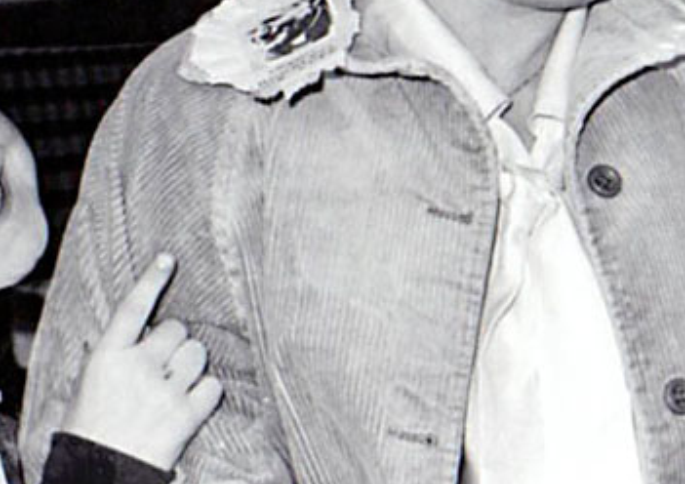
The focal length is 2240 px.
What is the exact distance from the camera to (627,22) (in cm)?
171

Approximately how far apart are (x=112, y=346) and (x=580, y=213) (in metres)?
0.48

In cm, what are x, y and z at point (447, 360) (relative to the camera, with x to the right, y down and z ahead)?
(8, 9, 177)

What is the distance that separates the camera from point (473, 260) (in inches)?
69.0

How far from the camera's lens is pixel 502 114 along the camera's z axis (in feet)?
5.80

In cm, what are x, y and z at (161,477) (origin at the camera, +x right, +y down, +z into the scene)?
(-16, 20, 196)

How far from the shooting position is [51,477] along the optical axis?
81.8 inches

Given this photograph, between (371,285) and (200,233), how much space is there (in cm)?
18

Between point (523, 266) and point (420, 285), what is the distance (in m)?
0.08

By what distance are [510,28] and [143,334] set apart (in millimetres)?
447

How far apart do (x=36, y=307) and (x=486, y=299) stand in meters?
0.55

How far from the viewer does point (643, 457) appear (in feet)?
5.64

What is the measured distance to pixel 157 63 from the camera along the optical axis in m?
1.97

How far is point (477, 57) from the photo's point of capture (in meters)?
1.77

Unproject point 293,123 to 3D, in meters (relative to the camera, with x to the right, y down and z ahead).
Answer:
(-0.04, -0.10, 1.85)

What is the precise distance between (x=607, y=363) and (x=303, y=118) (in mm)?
328

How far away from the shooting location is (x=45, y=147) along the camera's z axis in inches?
82.7

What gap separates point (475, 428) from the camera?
1.76m
